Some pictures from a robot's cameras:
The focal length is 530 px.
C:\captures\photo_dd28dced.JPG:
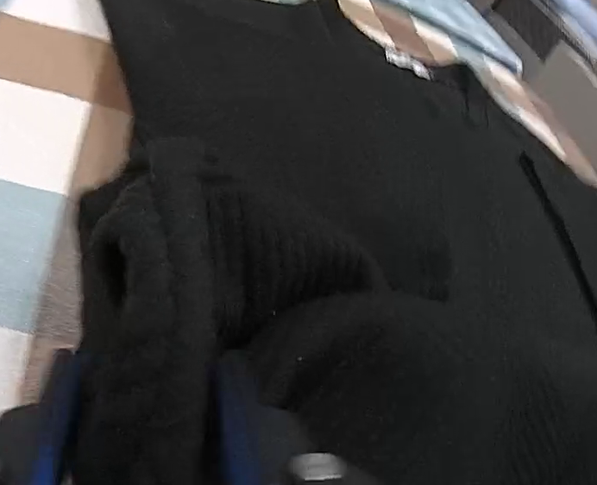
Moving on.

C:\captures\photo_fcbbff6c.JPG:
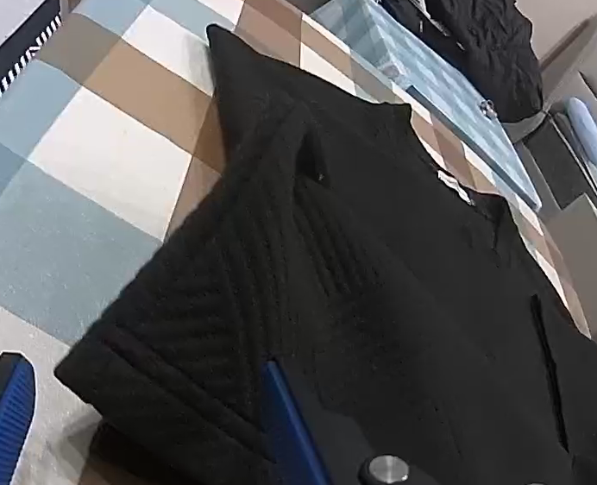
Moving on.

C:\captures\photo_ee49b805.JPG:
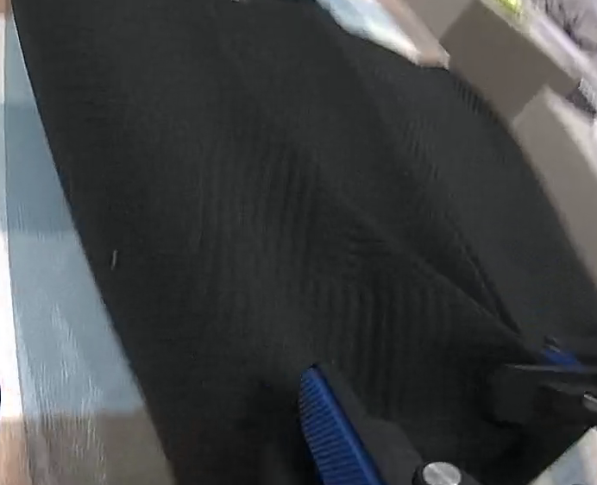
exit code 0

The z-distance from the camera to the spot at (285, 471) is six inches.
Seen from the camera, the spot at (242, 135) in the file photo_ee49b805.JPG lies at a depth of nine inches.
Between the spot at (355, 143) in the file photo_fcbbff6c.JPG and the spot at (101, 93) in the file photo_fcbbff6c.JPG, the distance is eight inches.
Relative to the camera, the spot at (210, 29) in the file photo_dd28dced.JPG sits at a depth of thirteen inches.
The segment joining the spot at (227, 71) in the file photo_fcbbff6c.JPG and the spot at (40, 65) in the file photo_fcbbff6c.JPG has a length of five inches.
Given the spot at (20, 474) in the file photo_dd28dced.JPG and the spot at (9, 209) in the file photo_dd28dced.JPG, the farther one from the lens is the spot at (9, 209) in the file photo_dd28dced.JPG.
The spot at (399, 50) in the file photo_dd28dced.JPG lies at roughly twenty-two inches from the camera.
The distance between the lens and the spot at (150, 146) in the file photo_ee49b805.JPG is eight inches.
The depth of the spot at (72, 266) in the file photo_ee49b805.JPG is eight inches.
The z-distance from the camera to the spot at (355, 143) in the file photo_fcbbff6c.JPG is sixteen inches.
